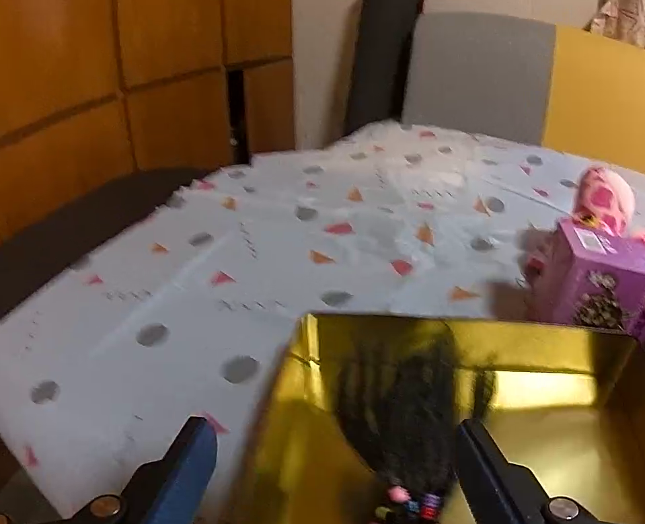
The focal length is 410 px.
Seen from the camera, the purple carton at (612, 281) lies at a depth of 10.7 in.
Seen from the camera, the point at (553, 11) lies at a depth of 36.8 in.
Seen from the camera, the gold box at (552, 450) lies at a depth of 9.5 in.
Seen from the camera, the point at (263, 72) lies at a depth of 49.7 in.
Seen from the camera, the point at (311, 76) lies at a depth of 56.5 in.
